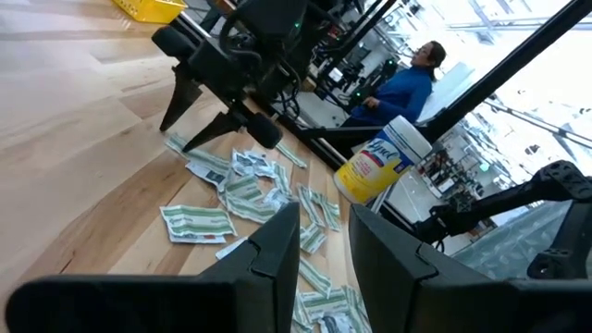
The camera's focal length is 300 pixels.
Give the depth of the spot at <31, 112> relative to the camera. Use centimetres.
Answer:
Roughly 26.1 cm
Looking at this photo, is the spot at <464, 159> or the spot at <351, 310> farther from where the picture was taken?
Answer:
The spot at <464, 159>
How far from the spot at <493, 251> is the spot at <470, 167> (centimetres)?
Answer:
Roughly 254.4 cm
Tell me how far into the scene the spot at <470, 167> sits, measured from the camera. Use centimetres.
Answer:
Roughly 457.4 cm
